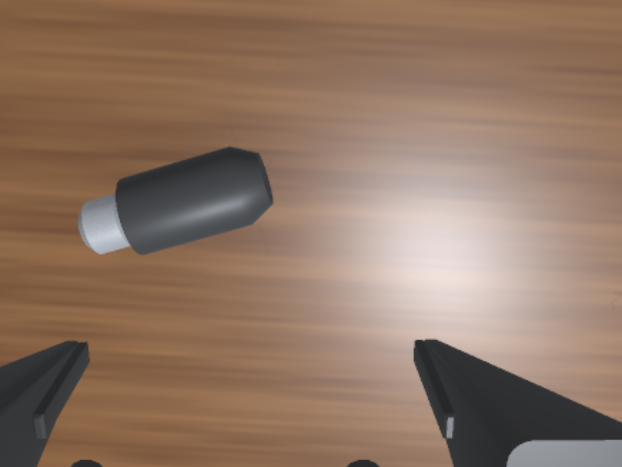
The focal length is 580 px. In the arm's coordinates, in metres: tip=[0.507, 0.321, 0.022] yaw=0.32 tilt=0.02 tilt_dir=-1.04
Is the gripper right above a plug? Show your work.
Plug: pixel (179, 203)
Going straight down, the gripper lands at: (260, 246)
Offset right in the image ≈ -0.019 m
Offset up in the image ≈ 0.021 m
Image right, in the arm's axes = (cos(yaw), sin(yaw)) = (cos(0.32), sin(0.32)) = (0.949, 0.315)
Image up, in the arm's axes = (-sin(yaw), cos(yaw)) = (-0.315, 0.949)
Move = offset right · image right + offset up · image up = -0.019 · (0.949, 0.315) + 0.021 · (-0.315, 0.949) = (-0.025, 0.014) m
Goal = tip + move = (0.507, 0.321) + (-0.025, 0.014) = (0.482, 0.335) m
Length of the move = √((-0.025)² + 0.014²) = 0.029 m
Lined up (within 0.02 m)? 0.029 ≥ 0.02, so no
